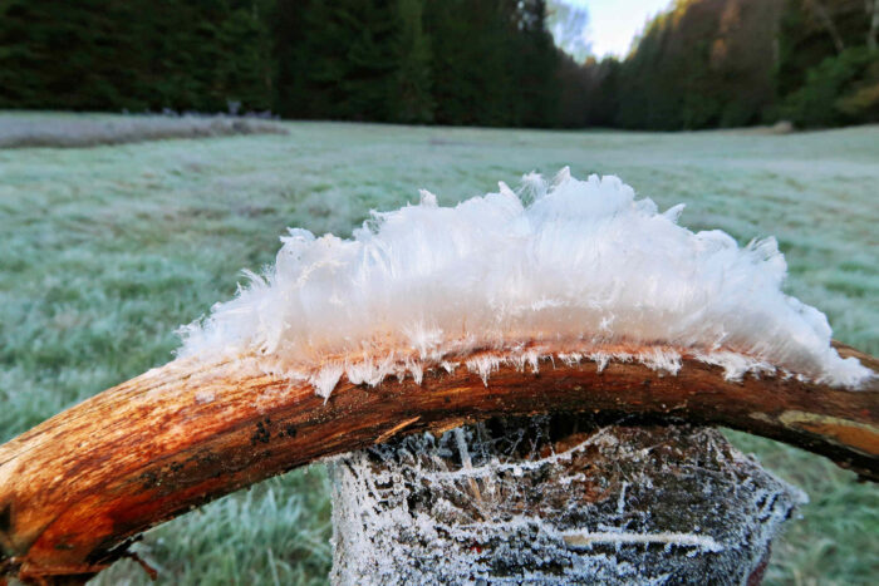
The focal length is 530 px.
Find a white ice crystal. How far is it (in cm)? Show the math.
Pixel: (523, 295)
Edge pixels: (186, 330), (814, 310)
Size in pixels = sqrt((814 - 186)^2 + (330 - 310)^2) = 628 px
Actual size ≈ 13.0 cm
Depth = focal length * actual size / size in pixels = 530 * 13.0 / 628 = 11.0 cm
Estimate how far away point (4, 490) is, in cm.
9.8
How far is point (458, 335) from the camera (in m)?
0.11
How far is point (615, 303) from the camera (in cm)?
10.8
